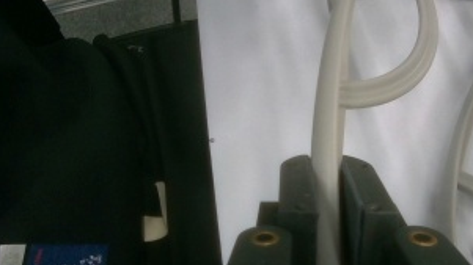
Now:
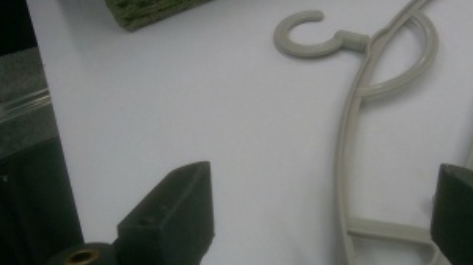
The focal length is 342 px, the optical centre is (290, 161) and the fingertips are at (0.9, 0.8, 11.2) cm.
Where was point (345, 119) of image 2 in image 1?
out of view
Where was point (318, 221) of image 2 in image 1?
[427, 166]
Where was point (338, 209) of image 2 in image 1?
[454, 161]
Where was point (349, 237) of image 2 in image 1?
[456, 189]
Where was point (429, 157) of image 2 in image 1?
out of view
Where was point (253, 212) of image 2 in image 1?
[365, 139]
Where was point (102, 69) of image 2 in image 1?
out of view
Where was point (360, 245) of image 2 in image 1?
[461, 200]
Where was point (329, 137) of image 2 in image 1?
[461, 85]
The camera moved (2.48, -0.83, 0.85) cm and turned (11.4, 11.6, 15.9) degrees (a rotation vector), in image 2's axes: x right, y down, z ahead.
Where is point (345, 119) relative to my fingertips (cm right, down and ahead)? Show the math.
Same point in image 1: out of view, so can't triangulate
Depth by eye ≈ 23.0 cm
Right of the camera = (x − centre x) × depth / focal length = (345 − 290) × 23.0 / 342 = 3.7 cm
Down from the camera = (y − centre y) × depth / focal length = (119 − 161) × 23.0 / 342 = -2.8 cm
Offset = (right, down, depth) − fingertips = (3.7, -2.8, 23.0) − (0.9, 0.8, 11.2) = (2.8, -3.6, 11.8) cm
Is that point where the fingertips would close? no
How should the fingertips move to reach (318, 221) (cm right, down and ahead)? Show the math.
Same point in image 1: (427, 166)
Lens distortion: small
Without the rotation = (427, 166) rotated by (-11.4, -11.6, -15.9) degrees = (359, 205)
Shift in x = 359 − 318 = 41 px
Pixels from centre = 359 − 290 = 69 px
Depth = (focal length × move right − pixels from centre × move ahead) / shift = (342 × 2.48 − 69 × 0.85) / 41 = (848.16 − 58.65) / 41 = 789.51 / 41 = 19.3 cm
Right of the camera = (x − centre x) × depth / focal length = (318 − 290) × 19.3 / 342 = 1.6 cm
Down from the camera = (y − centre y) × depth / focal length = (221 − 161) × 19.3 / 342 = 3.4 cm
Offset = (right, down, depth) − fingertips = (1.6, 3.4, 19.3) − (0.9, 0.8, 11.2) = (0.7, 2.6, 8.1) cm
Is that point where the fingertips would close? no
